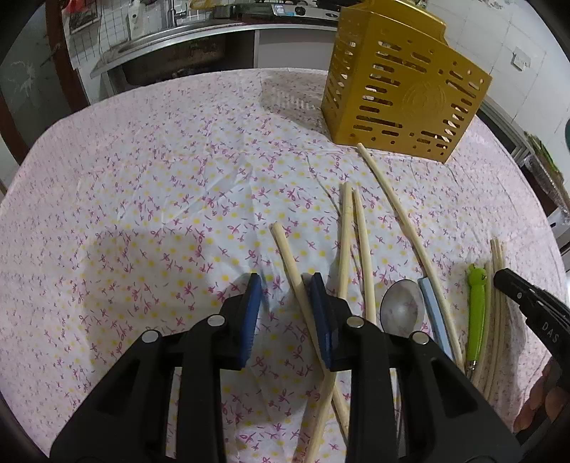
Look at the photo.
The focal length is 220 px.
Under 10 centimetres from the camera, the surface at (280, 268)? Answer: No.
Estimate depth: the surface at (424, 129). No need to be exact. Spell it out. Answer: Seventeen centimetres.
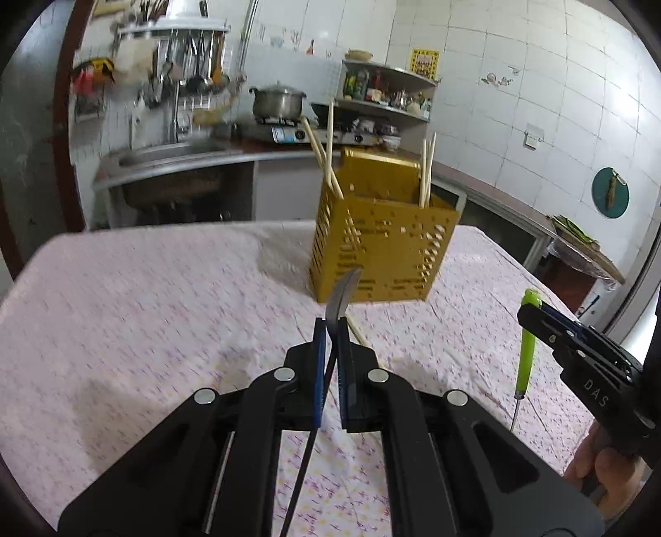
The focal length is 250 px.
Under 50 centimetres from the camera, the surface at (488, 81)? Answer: No.
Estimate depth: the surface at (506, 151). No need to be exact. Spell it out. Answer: One hundred thirty-five centimetres.
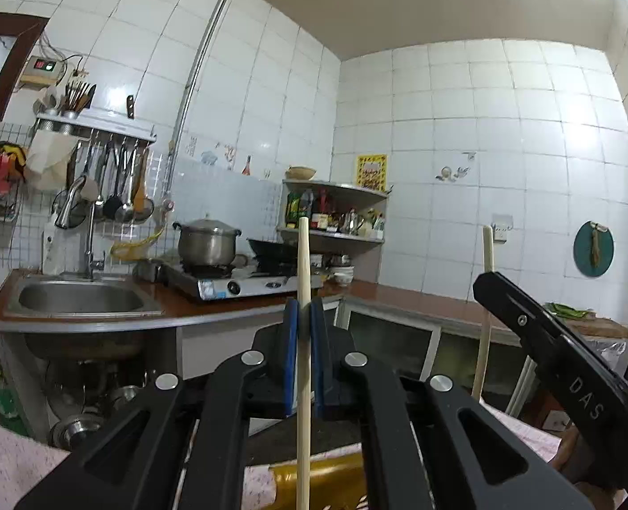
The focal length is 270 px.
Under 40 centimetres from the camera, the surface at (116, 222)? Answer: No.
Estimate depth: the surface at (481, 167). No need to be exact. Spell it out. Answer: One hundred forty-nine centimetres.
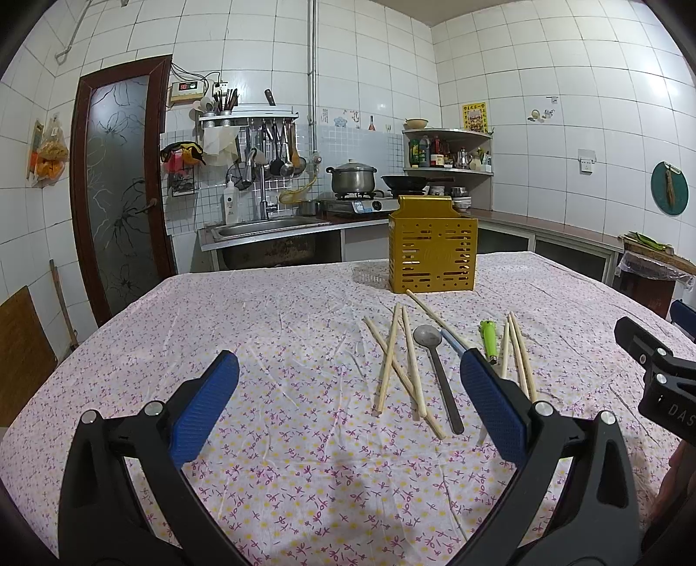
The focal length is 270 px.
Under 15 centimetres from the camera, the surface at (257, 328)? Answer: No.
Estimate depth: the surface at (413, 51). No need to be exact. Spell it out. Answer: One hundred seventy-five centimetres.
